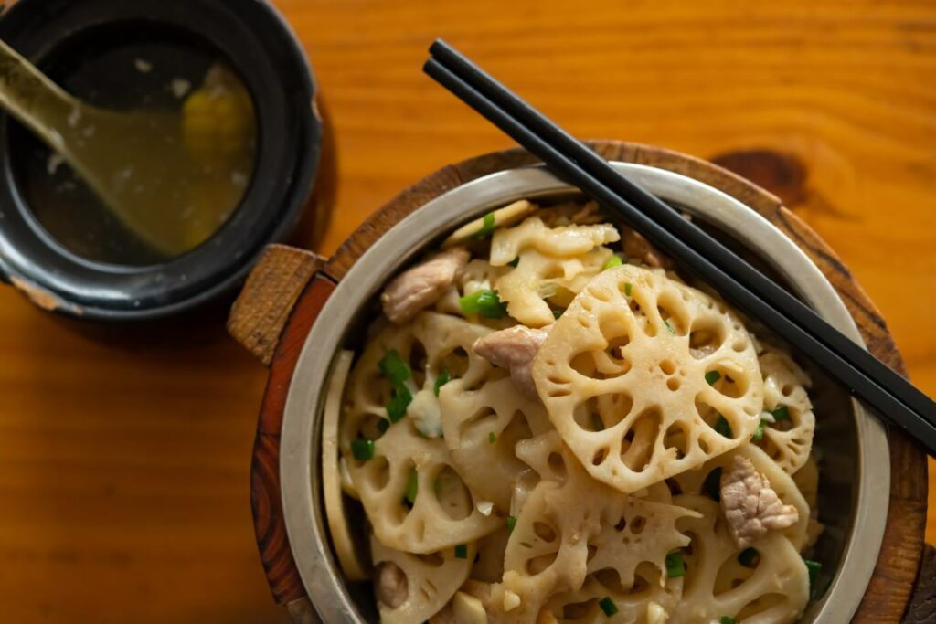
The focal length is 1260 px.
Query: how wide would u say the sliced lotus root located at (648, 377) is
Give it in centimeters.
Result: 7 cm.
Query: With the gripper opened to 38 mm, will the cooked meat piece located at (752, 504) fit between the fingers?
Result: Yes.
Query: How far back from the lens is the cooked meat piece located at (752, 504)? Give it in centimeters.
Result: 38 cm.
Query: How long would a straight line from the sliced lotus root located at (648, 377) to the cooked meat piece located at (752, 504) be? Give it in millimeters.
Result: 51 mm.
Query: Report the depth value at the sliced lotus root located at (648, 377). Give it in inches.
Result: 14 in.
